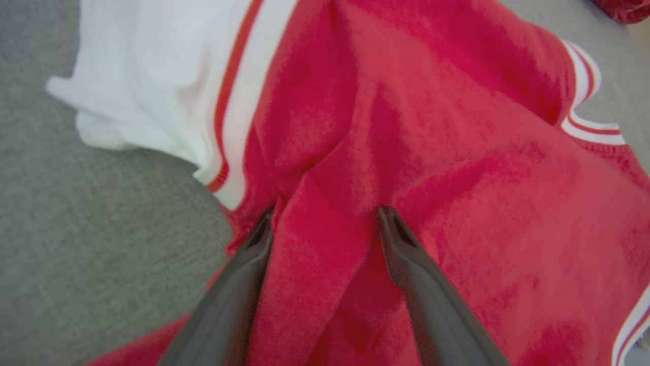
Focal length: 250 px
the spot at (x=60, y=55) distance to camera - 0.082 metres
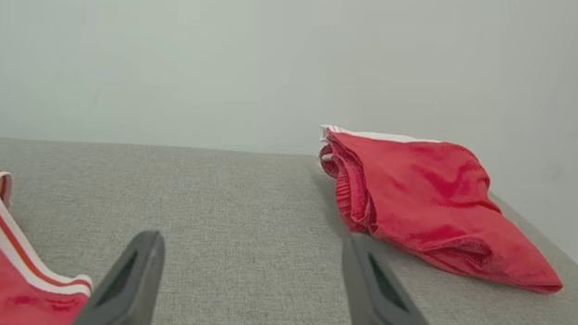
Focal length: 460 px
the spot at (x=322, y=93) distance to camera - 0.649 metres
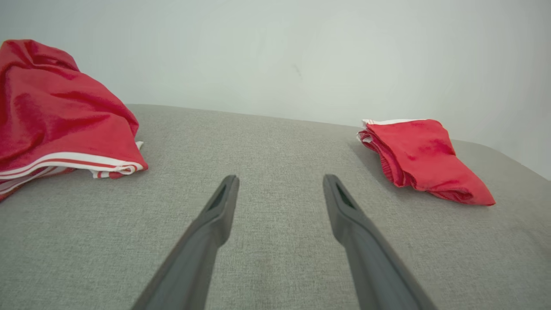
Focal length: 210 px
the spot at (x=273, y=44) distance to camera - 0.557 metres
